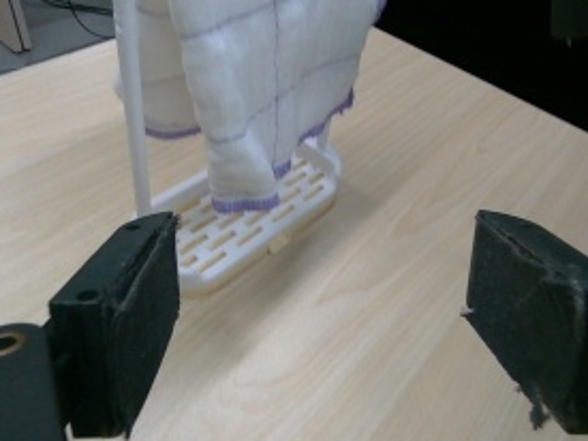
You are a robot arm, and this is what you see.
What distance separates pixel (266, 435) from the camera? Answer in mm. 234 mm
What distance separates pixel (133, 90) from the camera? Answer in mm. 183 mm
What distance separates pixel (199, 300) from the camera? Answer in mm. 279 mm
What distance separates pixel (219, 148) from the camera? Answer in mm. 194 mm
